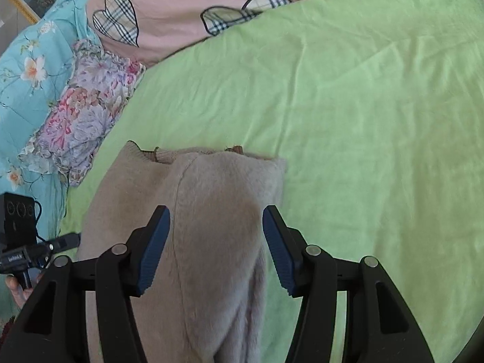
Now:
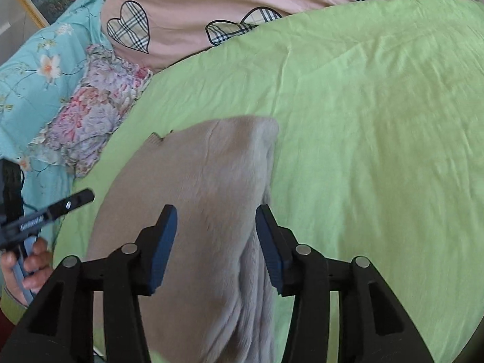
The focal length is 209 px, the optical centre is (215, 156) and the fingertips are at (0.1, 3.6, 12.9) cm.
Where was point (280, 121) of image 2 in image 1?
[293, 150]
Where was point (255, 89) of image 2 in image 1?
[260, 97]
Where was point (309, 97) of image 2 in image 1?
[331, 115]
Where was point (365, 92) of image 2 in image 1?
[403, 114]
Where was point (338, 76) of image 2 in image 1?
[368, 88]
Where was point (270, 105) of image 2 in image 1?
[280, 122]
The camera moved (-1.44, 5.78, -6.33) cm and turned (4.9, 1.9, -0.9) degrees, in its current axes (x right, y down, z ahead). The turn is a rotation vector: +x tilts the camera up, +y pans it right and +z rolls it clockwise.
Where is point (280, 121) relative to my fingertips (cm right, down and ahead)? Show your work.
In image 1: (293, 150)
Lens distortion: small
Corrected for the turn = (293, 150) rotated by (-4.9, -1.9, 0.9) degrees = (285, 169)
Parallax in y = 169 − 121 = 48 px
Pixels from centre = 169 − 156 = 13 px
Depth = (focal length × move down − pixels from centre × move ahead) ÷ parallax = (209 × 5.78 − 13 × (-6.33)) ÷ 48 = (1208.02 − (-82.29)) ÷ 48 = 1290.31 ÷ 48 = 26.9 cm
Right of the camera ≈ 8.9 cm
Down from the camera ≈ -4.7 cm
From the fingertips = (right, down, depth) − fingertips = (8.9, -4.7, 26.9) − (0.1, 3.6, 12.9) = (8.8, -8.3, 14.0) cm
Would closing now pinch that exact spot? no
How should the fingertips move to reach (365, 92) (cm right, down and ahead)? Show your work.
In image 1: (403, 114)
Lens distortion: too large to triangulate
Estimated depth ≈ 21.5 cm
Right of the camera ≈ 20.0 cm
Down from the camera ≈ -8.5 cm
From the fingertips = (right, down, depth) − fingertips = (20.0, -8.5, 21.5) − (0.1, 3.6, 12.9) = (19.9, -12.1, 8.6) cm
Would closing now pinch that exact spot? no
